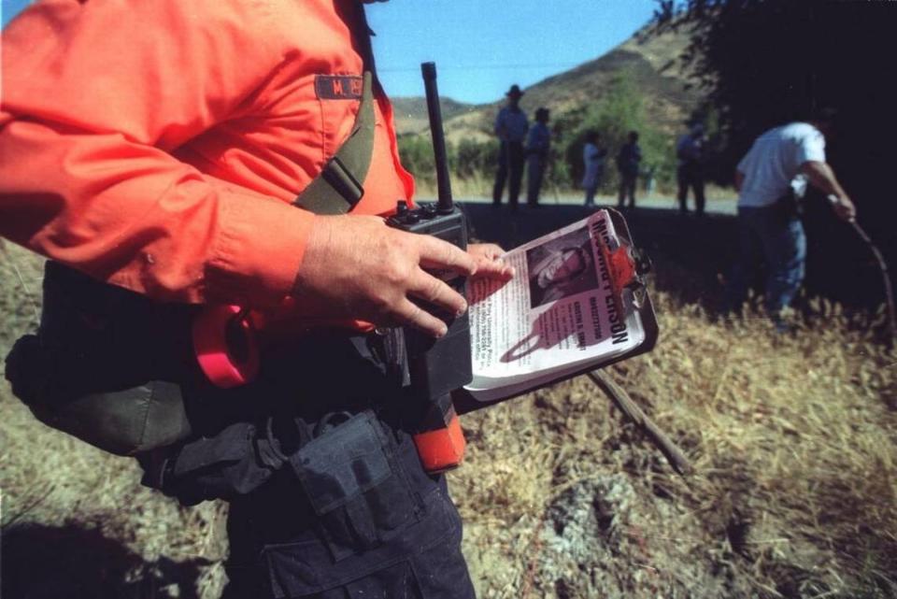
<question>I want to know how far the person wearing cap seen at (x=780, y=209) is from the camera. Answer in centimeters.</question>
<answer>Depth: 468.9 centimeters.</answer>
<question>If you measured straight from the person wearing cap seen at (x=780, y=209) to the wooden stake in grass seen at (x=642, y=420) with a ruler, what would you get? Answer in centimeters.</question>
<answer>That's roughly 304.7 centimeters.</answer>
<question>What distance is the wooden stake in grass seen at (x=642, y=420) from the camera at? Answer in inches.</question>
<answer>The camera is 88.9 inches from the wooden stake in grass seen at (x=642, y=420).</answer>
